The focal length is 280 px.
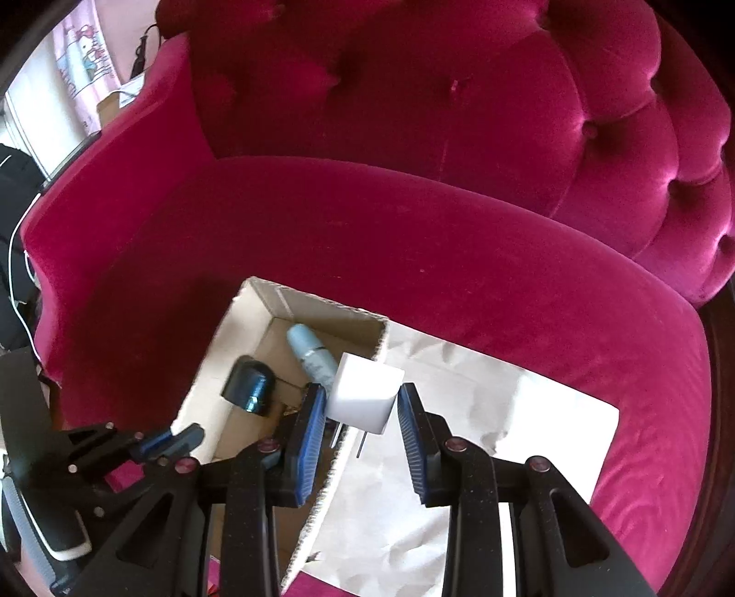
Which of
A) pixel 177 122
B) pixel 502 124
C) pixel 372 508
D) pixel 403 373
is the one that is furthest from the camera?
pixel 177 122

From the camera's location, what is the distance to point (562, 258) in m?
0.287

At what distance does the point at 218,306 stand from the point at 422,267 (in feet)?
0.738

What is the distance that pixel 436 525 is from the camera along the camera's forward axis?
0.606 ft

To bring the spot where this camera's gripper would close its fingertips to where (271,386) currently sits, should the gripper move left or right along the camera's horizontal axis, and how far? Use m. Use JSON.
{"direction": "left", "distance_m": 0.078}

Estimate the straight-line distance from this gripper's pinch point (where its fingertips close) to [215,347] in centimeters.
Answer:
13.2

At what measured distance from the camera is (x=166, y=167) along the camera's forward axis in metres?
0.368

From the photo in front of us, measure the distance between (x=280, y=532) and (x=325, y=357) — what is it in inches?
6.44

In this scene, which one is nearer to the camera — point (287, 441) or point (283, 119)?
point (287, 441)

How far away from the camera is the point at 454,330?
0.257 meters

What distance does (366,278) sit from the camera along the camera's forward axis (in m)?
0.285

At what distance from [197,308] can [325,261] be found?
0.512ft

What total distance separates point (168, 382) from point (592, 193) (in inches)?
22.86

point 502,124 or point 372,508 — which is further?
point 502,124

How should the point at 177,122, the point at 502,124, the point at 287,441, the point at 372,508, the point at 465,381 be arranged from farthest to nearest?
the point at 177,122, the point at 502,124, the point at 465,381, the point at 372,508, the point at 287,441

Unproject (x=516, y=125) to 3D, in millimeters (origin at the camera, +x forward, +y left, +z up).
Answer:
(252, -188, 238)

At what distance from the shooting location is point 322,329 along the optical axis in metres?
0.253

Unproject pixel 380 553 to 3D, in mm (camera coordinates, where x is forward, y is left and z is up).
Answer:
(176, -13, -200)

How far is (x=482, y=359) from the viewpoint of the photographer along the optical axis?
236 millimetres

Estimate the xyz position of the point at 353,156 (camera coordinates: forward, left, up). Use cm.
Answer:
(38.4, 1.9, 24.7)

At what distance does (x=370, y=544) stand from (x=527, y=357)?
0.739 feet

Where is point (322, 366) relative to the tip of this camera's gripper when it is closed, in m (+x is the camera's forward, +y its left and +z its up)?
(0.089, 0.035, -0.003)

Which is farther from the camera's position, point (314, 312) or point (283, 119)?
point (283, 119)

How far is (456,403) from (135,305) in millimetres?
405

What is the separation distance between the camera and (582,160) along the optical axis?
24.4cm

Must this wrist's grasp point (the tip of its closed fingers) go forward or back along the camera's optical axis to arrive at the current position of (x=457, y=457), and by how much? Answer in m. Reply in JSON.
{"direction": "back", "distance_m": 0.058}

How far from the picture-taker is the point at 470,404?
8.91 inches
